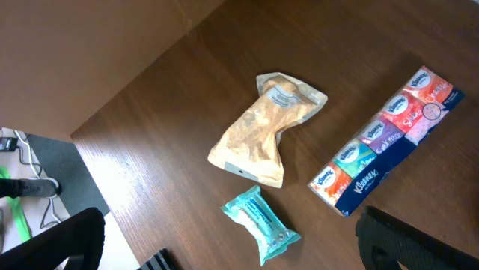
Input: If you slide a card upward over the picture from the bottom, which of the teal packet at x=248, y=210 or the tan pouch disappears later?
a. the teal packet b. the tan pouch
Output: b
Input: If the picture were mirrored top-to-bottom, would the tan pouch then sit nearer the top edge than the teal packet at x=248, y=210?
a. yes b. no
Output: b
